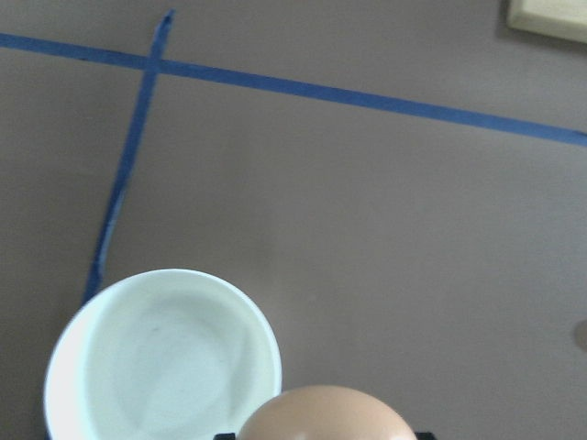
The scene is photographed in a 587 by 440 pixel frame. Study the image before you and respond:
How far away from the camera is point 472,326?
10.93 inches

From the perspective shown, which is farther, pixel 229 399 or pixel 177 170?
pixel 177 170

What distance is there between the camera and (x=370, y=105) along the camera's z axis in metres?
0.294

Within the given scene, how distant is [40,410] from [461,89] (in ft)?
1.137

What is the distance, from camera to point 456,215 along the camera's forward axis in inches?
11.27

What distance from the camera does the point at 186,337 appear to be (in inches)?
10.24

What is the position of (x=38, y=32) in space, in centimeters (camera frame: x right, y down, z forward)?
(-17.7, -13.2, 29.5)

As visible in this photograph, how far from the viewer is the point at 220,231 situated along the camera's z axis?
28.1 cm

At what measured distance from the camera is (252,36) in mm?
298

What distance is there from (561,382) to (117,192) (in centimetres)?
31.5

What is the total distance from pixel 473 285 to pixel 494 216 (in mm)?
49

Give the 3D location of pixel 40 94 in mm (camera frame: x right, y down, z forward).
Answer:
(-172, -87, 289)

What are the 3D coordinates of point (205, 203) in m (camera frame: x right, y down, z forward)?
(-0.058, -0.012, 0.283)

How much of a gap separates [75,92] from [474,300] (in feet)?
0.990

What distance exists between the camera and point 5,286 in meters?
0.272

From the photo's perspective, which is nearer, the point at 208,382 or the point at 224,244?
the point at 208,382

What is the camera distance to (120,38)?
11.64 inches

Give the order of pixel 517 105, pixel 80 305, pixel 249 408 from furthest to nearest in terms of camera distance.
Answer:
pixel 517 105 → pixel 80 305 → pixel 249 408

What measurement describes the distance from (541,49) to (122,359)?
348 mm

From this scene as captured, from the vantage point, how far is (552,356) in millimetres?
277

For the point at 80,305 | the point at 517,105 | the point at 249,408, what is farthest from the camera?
the point at 517,105

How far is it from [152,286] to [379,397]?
0.156m

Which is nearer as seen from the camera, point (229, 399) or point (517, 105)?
point (229, 399)
